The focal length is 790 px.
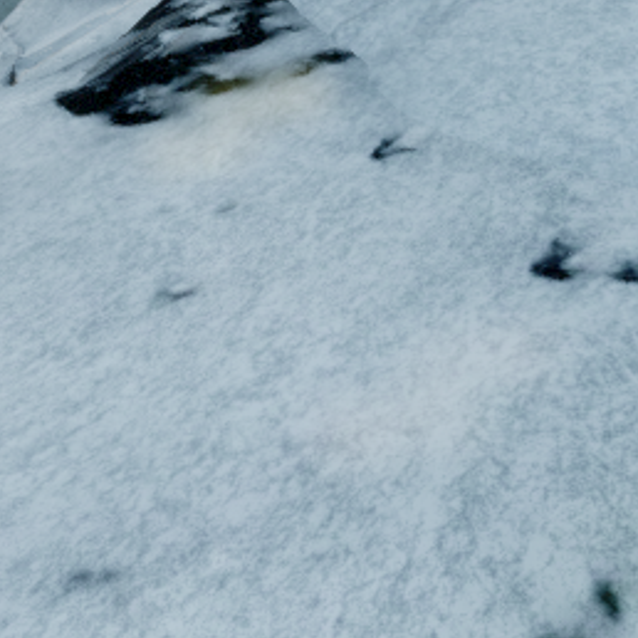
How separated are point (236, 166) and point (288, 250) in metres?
0.90

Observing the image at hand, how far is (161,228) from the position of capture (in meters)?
3.21

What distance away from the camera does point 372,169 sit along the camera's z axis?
321 cm

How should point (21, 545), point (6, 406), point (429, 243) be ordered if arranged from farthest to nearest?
point (429, 243) → point (6, 406) → point (21, 545)

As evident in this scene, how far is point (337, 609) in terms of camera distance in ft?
5.03

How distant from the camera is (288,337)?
2.38 meters

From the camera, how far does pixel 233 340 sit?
243 centimetres

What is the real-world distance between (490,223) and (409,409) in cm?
91

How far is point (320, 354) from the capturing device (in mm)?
2270

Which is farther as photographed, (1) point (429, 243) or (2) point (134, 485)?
(1) point (429, 243)

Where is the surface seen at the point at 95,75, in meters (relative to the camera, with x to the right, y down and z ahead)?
(-1.45, -1.60, 5.01)

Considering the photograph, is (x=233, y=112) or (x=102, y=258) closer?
(x=102, y=258)

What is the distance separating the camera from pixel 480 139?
3136mm

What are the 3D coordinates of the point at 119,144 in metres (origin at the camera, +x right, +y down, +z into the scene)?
(-1.05, -0.93, 4.10)

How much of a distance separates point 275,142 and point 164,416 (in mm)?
1889

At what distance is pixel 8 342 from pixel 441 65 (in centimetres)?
237

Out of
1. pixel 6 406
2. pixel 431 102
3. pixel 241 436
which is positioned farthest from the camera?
pixel 431 102

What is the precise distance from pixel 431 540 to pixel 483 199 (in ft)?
4.85

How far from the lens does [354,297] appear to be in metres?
2.47

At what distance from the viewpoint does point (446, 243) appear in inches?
102

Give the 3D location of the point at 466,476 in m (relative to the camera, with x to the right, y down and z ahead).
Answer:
(0.32, 0.33, 1.74)

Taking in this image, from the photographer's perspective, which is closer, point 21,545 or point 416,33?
point 21,545

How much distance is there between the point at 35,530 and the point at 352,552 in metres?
0.78
